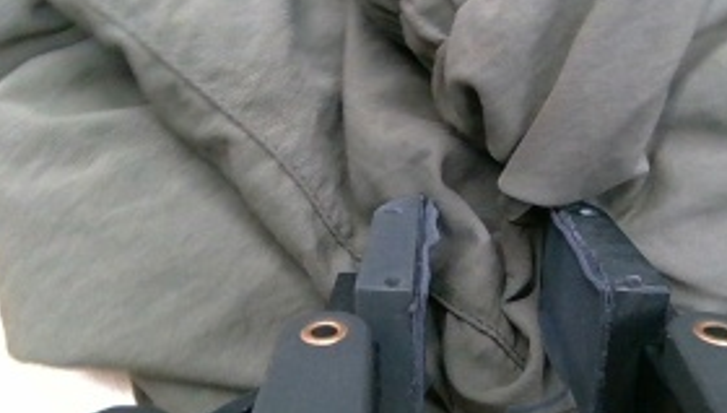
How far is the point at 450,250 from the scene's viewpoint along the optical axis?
110 mm

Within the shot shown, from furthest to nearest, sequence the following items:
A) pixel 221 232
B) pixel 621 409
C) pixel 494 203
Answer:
pixel 221 232
pixel 494 203
pixel 621 409

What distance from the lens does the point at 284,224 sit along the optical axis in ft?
0.418

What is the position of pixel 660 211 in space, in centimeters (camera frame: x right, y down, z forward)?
(6.9, 0.1, 12.4)

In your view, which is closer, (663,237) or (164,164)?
(663,237)

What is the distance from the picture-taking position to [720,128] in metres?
0.120

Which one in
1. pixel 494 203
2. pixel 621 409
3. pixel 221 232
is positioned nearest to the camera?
pixel 621 409

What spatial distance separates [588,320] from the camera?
3.05 inches

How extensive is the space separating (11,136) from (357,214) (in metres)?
0.087

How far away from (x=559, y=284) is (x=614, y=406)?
0.022 metres

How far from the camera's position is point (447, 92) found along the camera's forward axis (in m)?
0.104

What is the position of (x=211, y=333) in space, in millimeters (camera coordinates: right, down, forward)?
(-33, 28, 131)

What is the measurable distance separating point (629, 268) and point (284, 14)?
0.098 meters

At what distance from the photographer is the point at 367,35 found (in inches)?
5.17

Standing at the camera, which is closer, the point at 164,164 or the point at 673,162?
the point at 673,162

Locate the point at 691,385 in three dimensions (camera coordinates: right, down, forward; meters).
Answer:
(0.037, 0.020, 0.059)

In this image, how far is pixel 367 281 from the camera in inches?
3.09

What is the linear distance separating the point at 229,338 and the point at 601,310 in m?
0.086

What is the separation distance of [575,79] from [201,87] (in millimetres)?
83

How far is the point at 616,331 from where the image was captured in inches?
2.82

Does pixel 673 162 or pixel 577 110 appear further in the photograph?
pixel 673 162

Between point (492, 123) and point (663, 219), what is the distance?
5.6 cm

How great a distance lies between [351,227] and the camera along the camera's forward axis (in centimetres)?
12.8
